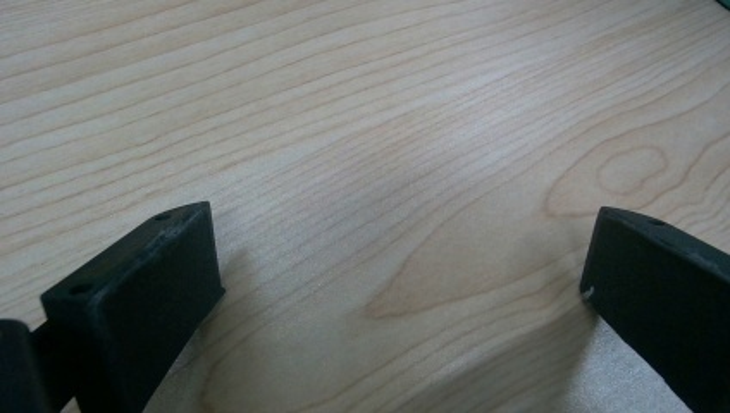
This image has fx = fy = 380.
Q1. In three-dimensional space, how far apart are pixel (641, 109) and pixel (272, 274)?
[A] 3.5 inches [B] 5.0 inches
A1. B

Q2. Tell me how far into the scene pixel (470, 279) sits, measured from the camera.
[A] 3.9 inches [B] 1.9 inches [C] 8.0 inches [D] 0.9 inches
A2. A

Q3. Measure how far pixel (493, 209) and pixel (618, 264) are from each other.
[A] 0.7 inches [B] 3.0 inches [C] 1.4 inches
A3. C

